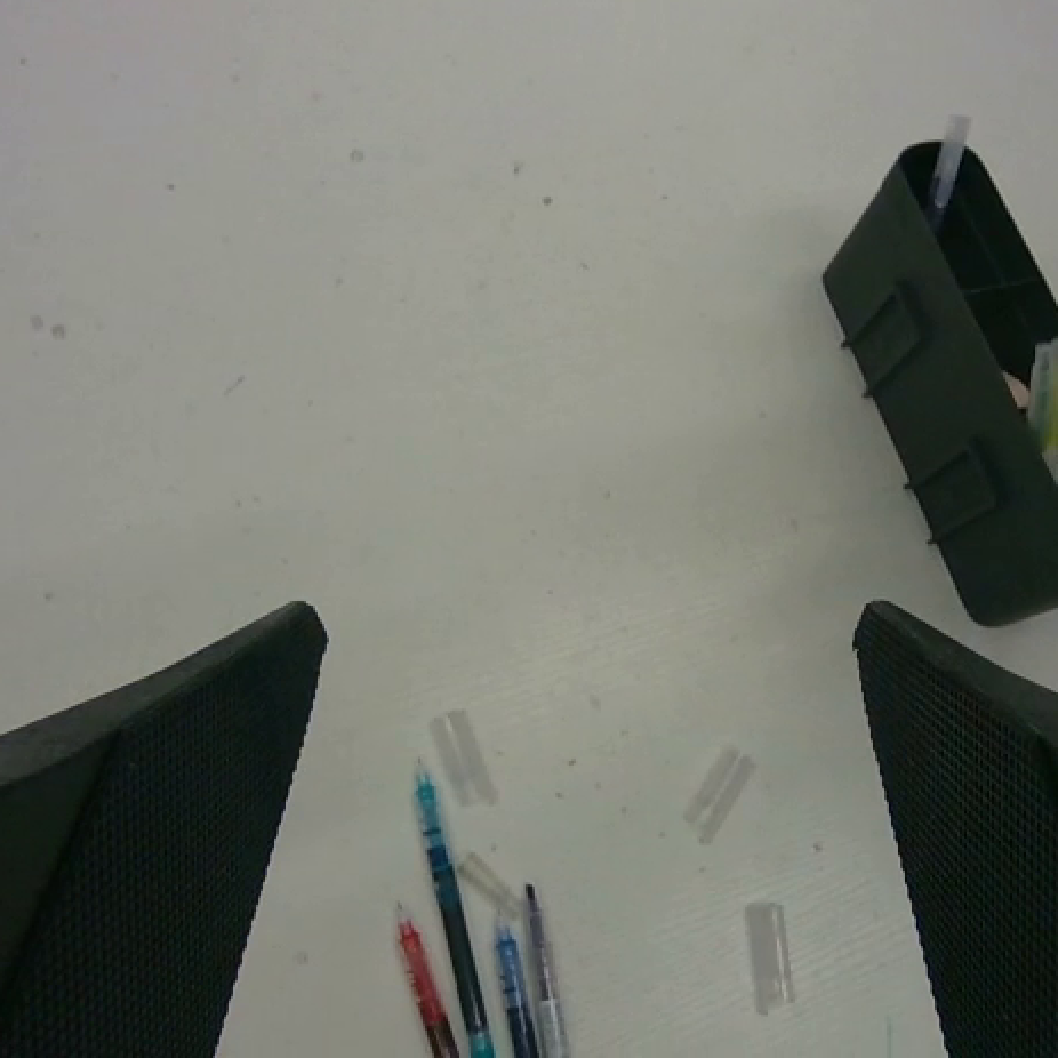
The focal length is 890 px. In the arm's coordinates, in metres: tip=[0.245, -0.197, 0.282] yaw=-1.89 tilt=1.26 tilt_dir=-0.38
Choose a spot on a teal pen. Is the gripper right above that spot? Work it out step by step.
Teal pen: pixel (444, 887)
Going straight down, the gripper lands at: (484, 812)
Offset right in the image ≈ -0.015 m
Offset up in the image ≈ -0.031 m
Image right, in the arm's axes = (cos(yaw), sin(yaw)) = (cos(-1.89), sin(-1.89)) = (-0.314, -0.949)
Image up, in the arm's axes = (-sin(yaw), cos(yaw)) = (0.949, -0.314)
Move = offset right × image right + offset up × image up = -0.015 × (-0.314, -0.949) + (-0.031) × (0.949, -0.314) = (-0.025, 0.024) m
New position = tip + move = (0.245, -0.197) + (-0.025, 0.024) = (0.220, -0.173) m
Distance to move = √((-0.025)² + 0.024²) = 0.035 m
Lined up (within 0.02 m)? 0.035 ≥ 0.02, so no
